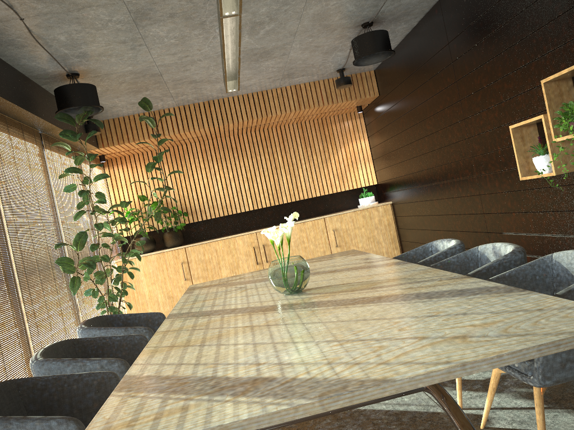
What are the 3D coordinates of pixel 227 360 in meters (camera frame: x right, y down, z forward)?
(-0.25, 0.61, 2.08)

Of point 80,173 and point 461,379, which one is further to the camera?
point 80,173

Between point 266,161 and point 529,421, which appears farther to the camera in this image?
point 266,161

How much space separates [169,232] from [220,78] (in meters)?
2.99

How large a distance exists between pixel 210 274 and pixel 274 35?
14.2ft

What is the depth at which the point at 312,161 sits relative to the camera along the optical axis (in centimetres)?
932

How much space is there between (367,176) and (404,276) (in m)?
6.45

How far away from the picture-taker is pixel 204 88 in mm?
7282

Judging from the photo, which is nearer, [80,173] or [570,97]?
[570,97]

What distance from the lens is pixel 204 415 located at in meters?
1.53

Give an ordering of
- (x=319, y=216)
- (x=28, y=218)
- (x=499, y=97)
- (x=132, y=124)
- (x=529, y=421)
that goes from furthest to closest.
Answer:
(x=319, y=216) > (x=132, y=124) > (x=28, y=218) > (x=499, y=97) > (x=529, y=421)

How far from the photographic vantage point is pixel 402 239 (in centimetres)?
871

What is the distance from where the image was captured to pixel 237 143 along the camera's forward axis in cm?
919

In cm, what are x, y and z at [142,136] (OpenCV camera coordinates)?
(-229, -125, 790)

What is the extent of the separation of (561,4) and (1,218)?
510 cm

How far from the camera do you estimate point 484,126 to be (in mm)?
5265

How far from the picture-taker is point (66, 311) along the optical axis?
573cm

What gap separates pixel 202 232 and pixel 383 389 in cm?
804

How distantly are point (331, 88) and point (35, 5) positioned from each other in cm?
509

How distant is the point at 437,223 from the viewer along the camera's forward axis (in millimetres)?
7032

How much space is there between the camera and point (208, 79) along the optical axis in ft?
22.6

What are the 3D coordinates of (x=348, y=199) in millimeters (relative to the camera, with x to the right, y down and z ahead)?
(1184, -308, 9586)

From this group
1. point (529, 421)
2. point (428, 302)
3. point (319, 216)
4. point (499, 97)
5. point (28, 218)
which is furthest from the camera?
point (319, 216)
